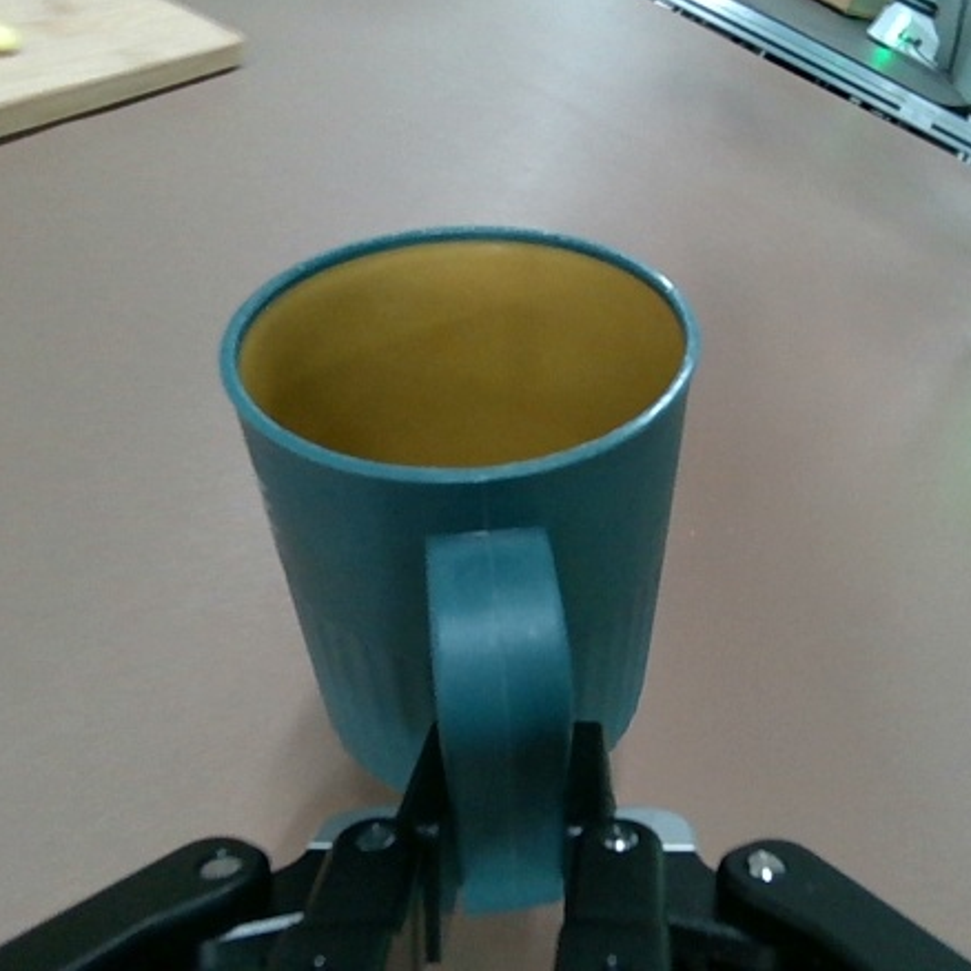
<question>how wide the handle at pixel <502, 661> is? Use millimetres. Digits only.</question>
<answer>17</answer>
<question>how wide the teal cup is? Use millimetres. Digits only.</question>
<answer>69</answer>
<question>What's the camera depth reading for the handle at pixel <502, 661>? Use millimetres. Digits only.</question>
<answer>111</answer>
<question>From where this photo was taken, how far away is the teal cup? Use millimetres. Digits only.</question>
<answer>184</answer>
